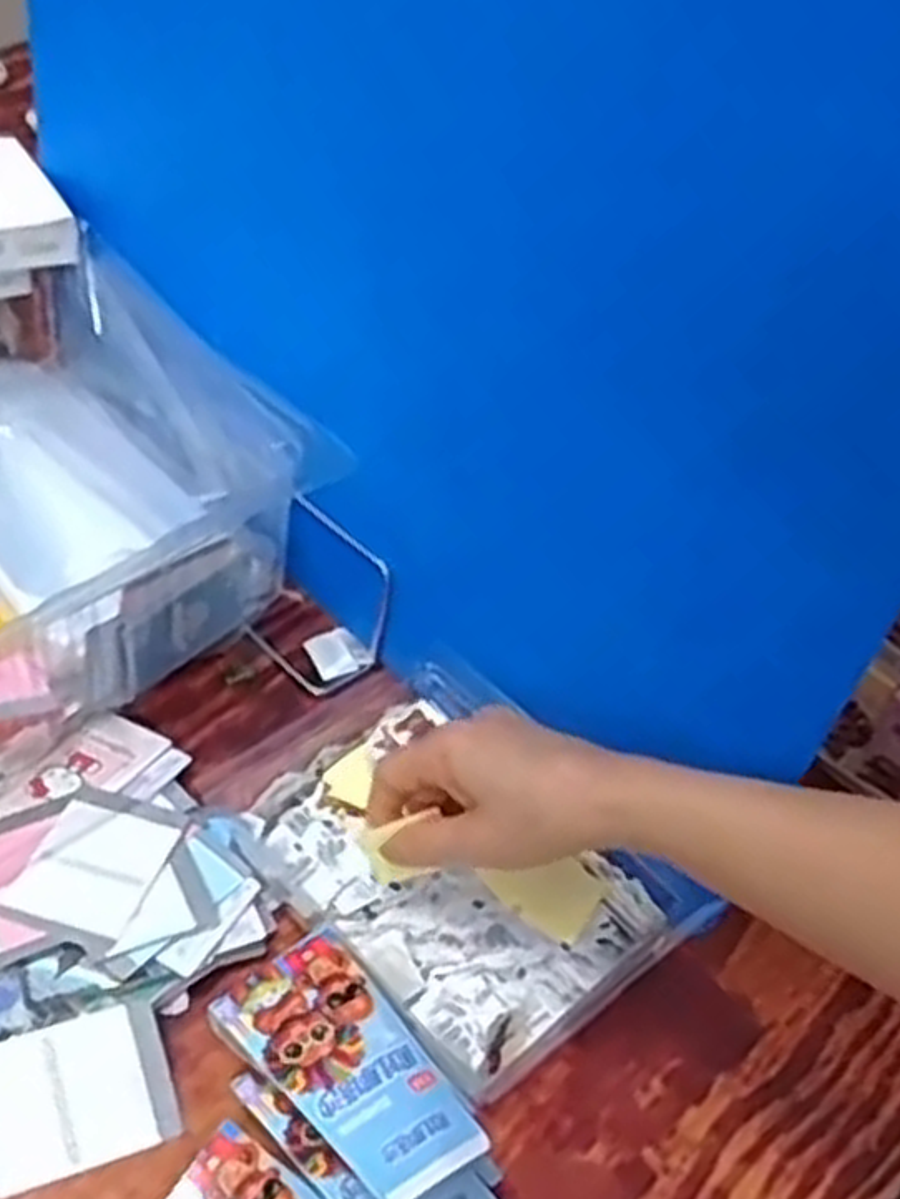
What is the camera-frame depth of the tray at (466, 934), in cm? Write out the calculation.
Opposite edges: (327, 745), (588, 1022)
Physical size across the line of sight ≈ 19.4 cm
Size in the image = √((588 - 327)² + (1022 - 745)²) = 381 px
Focal length ≈ 1210 px
Depth = focal length · physical size / size in the image = 1210 · 19.4 / 381 = 61.6 cm
